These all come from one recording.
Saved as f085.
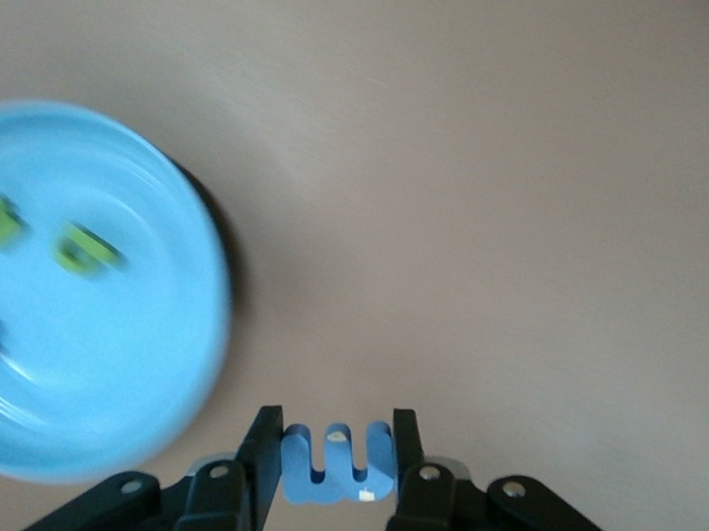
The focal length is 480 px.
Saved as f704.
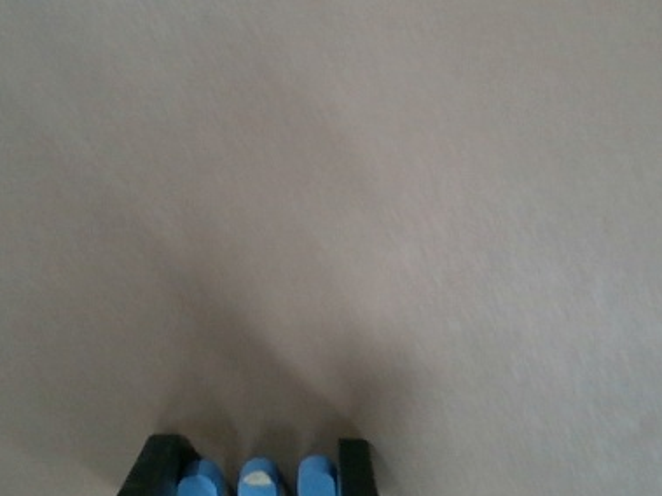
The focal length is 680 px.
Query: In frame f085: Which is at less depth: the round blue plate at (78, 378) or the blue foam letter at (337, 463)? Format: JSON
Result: {"value": "blue foam letter"}
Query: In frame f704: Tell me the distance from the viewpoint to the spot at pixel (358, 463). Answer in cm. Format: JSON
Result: {"value_cm": 14.6}
